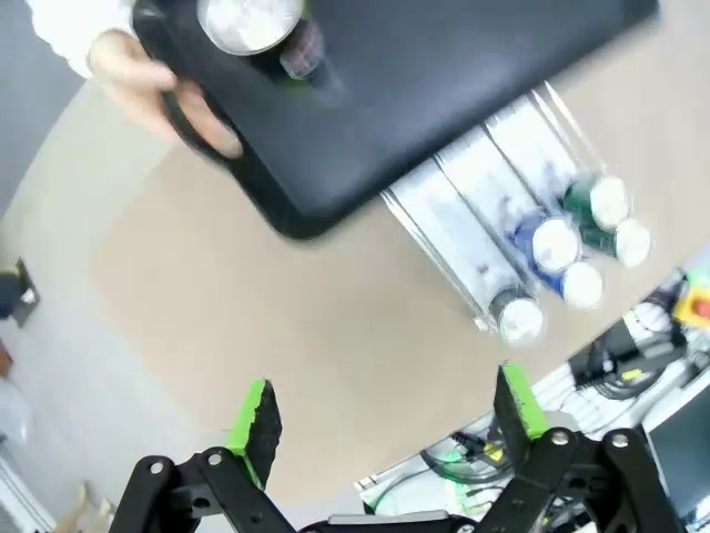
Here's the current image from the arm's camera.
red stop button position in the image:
column 699, row 303
